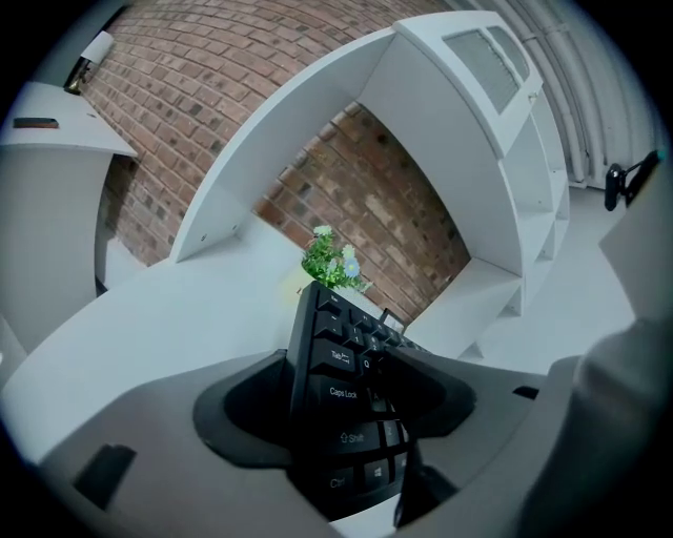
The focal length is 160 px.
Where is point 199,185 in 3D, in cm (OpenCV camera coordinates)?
(-42.9, -26.6, 37.1)

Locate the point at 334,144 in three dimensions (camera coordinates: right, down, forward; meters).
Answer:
(-0.003, -0.375, 0.400)

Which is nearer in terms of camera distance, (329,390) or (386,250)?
(329,390)

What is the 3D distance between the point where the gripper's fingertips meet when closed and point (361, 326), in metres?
0.021

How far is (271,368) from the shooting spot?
0.083m

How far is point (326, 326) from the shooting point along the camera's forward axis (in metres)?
0.104

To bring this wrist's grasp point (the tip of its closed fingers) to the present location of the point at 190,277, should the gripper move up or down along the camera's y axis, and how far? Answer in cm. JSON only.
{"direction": "up", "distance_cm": 4.2}

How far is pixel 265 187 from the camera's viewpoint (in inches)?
13.37

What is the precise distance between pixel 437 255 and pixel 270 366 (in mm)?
713

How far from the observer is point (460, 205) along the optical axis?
1.289ft

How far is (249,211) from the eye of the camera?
0.363 m

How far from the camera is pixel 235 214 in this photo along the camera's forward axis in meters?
0.289

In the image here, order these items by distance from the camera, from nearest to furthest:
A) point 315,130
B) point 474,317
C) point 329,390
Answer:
1. point 329,390
2. point 315,130
3. point 474,317

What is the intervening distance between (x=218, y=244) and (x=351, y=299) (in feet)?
1.342

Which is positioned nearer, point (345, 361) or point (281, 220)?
point (345, 361)

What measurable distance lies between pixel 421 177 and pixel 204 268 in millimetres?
661

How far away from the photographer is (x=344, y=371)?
9.0 centimetres

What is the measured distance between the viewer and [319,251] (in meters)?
0.331

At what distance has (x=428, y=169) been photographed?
0.382m

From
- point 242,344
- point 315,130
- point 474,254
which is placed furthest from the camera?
point 474,254

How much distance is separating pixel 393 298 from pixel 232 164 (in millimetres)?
671

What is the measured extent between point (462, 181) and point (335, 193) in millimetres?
356

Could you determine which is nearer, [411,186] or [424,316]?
[411,186]

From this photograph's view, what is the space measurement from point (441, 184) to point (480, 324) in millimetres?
454

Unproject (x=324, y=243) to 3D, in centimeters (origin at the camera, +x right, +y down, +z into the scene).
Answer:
(-2.4, -5.5, 32.5)

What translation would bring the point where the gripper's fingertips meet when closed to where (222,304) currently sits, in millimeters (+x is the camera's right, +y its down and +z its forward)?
(-176, -3, 93)

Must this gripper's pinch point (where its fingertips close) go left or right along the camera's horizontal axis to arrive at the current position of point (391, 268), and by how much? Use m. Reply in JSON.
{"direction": "right", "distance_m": 0.206}
